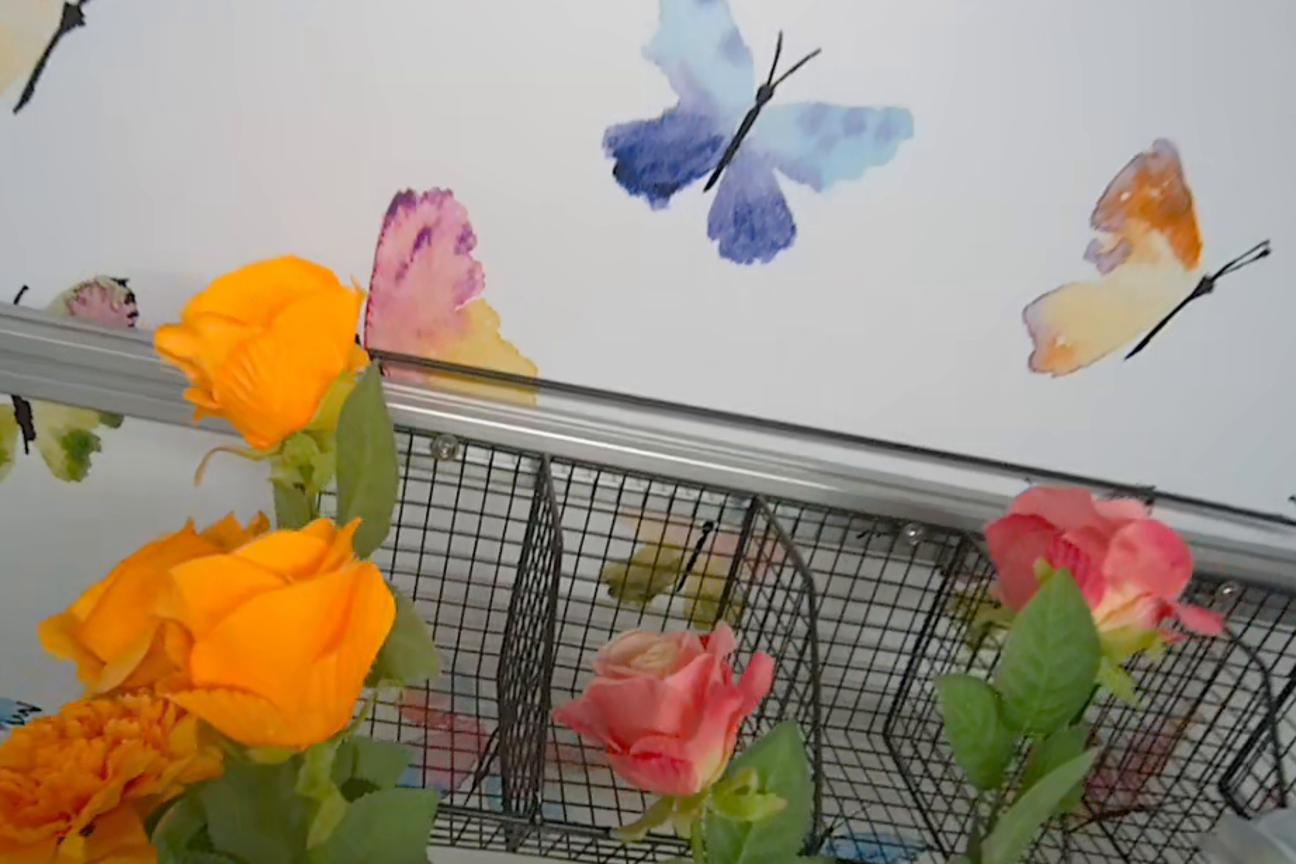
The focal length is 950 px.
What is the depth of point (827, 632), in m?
0.54
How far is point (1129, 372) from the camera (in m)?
0.49
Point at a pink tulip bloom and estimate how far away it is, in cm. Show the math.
Pixel: (1073, 531)
Edges: (1090, 612), (1137, 500)
Apparent size = sqrt((1137 - 1090)^2 + (612 - 500)^2) = 121 px
Real size ≈ 4.6 cm
Distance = focal length * real size / apparent size = 950 * 4.6 / 121 = 36.1 cm
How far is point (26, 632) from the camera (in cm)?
50.6
